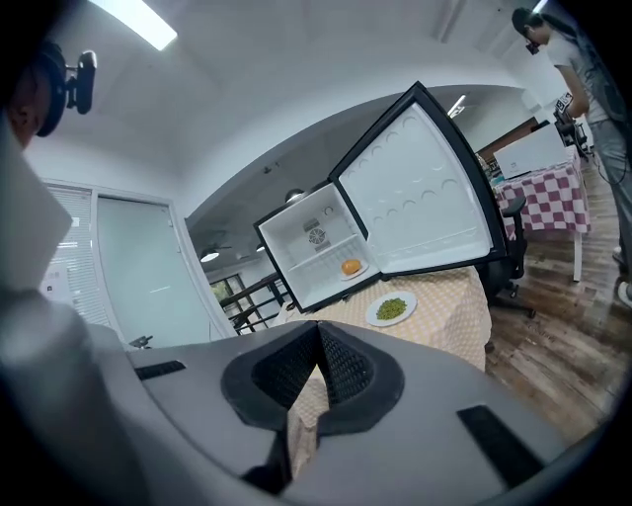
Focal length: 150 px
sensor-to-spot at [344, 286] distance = 650 mm
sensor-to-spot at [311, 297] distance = 715 mm
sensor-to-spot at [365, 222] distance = 511 mm
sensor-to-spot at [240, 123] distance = 1410 mm
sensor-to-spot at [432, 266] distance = 349 mm
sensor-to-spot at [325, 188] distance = 591 mm
